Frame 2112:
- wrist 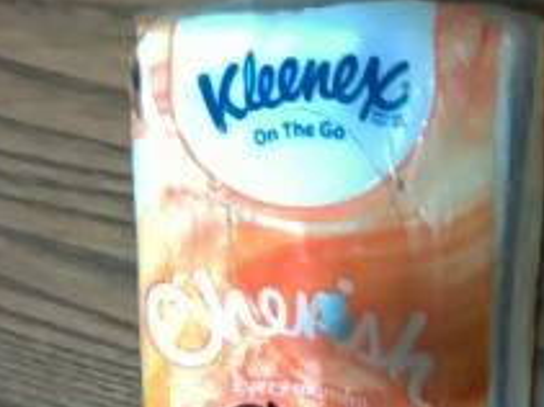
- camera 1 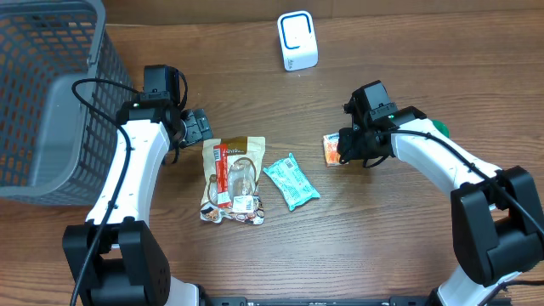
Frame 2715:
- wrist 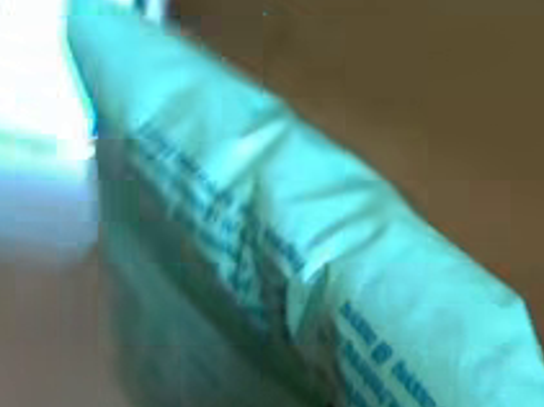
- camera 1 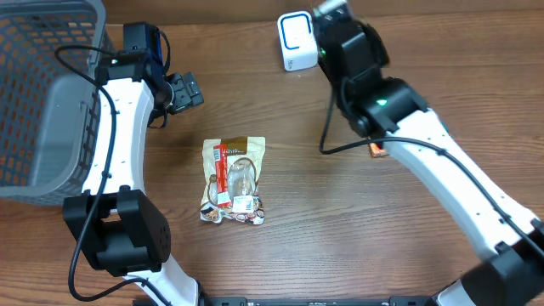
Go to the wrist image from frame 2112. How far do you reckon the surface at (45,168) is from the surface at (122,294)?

~0.026 m

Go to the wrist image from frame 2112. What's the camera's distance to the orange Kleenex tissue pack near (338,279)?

I'd say 0.105 m.

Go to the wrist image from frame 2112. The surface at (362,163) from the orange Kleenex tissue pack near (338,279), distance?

Straight line: 0.015 m.

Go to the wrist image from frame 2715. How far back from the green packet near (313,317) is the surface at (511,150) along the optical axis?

Close to 0.384 m.

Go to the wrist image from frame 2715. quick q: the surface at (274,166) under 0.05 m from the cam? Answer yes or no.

no

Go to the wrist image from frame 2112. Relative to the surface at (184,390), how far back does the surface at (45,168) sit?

0.036 m, approximately.

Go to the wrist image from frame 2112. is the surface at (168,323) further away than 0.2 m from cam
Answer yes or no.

no

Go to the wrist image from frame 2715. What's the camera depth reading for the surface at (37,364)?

Its depth is about 0.384 m.

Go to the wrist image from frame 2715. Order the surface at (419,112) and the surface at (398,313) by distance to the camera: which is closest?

The surface at (398,313) is closer.

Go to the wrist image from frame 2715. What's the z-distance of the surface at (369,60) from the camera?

That's 0.460 m.

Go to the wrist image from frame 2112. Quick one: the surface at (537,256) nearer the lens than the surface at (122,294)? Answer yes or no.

yes

